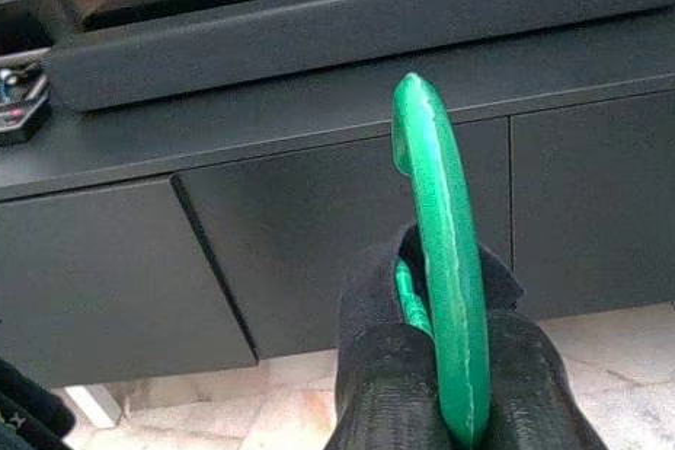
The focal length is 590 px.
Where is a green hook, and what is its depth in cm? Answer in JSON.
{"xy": [426, 156], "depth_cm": 6.8}
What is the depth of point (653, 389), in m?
0.989
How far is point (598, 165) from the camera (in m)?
0.664
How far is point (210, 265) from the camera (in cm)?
73.6
